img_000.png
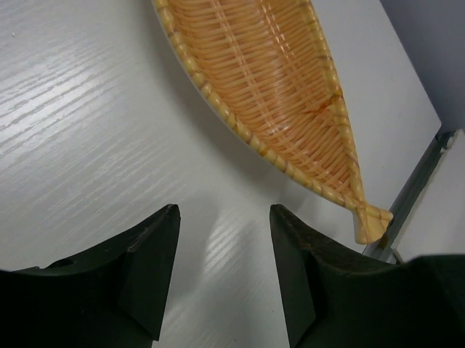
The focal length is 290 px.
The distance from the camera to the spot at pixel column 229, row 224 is 17.4 centimetres.
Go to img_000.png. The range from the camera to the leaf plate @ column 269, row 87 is 18.5 centimetres.
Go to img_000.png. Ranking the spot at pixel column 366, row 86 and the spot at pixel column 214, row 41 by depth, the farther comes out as the spot at pixel column 366, row 86.
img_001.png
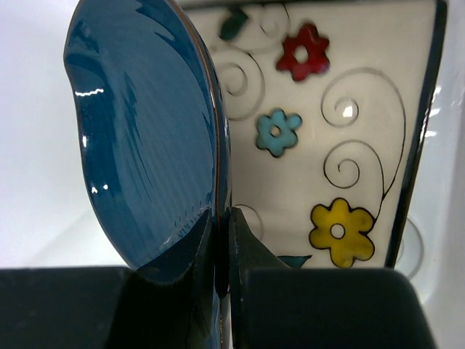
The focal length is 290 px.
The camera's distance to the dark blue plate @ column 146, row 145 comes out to 18.0 centimetres.
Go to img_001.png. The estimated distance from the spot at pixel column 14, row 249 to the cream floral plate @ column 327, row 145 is 26.4 centimetres.
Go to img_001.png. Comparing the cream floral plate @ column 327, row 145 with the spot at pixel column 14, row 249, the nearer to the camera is the cream floral plate @ column 327, row 145.
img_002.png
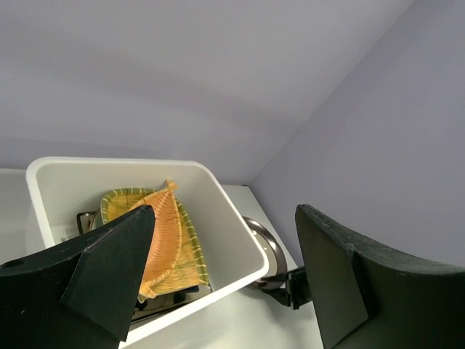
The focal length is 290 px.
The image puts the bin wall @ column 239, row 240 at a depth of 56.2 centimetres.
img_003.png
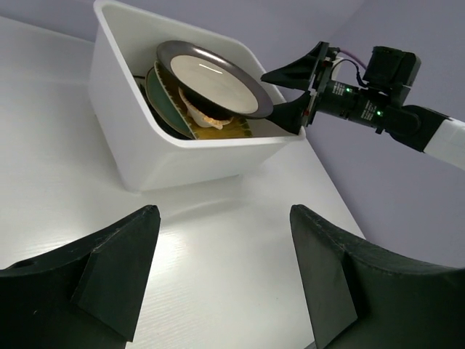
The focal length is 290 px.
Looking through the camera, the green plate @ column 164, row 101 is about 45.9 centimetres away.
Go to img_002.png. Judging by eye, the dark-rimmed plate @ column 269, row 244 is 81.2 centimetres from the camera.
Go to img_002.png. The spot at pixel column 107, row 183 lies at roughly 48.8 centimetres from the camera.
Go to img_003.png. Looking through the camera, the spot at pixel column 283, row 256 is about 57.7 centimetres away.
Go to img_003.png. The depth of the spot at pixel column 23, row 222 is 34.4 centimetres.
